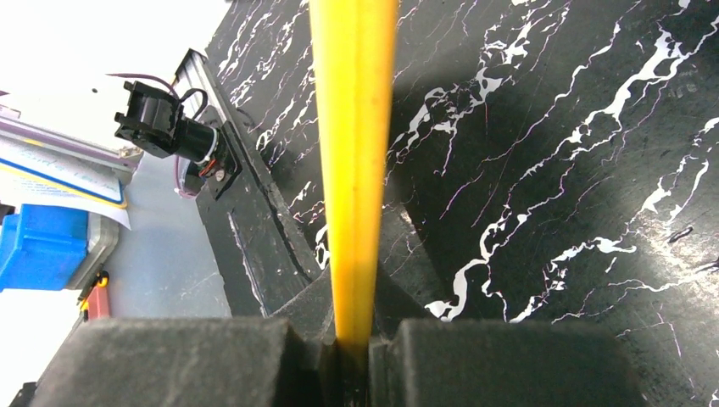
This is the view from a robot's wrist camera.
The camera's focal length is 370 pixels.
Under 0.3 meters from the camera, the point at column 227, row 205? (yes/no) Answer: no
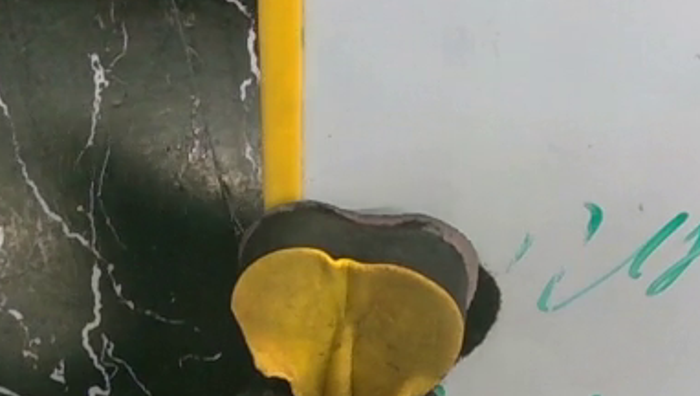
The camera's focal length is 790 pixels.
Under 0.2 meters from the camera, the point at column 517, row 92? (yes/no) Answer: yes
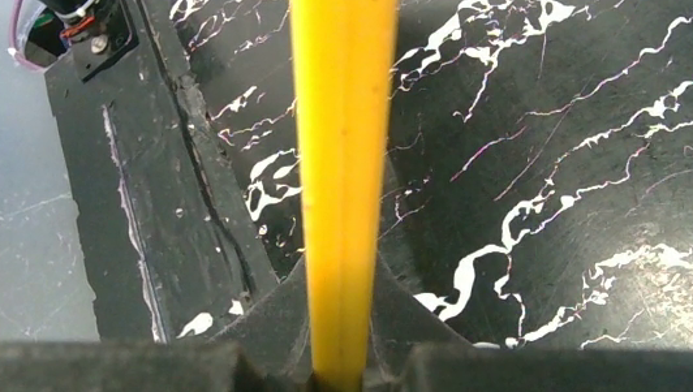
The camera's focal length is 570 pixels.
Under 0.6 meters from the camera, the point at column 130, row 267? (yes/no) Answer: yes
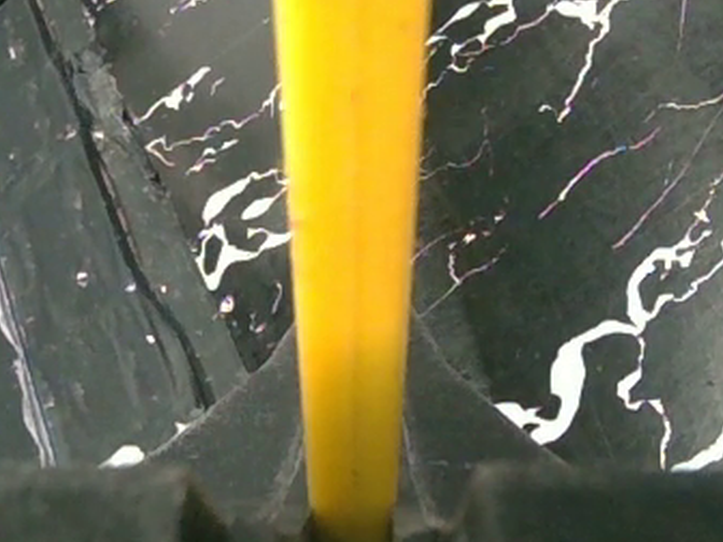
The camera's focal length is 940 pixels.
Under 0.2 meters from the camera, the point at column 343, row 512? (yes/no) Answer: yes
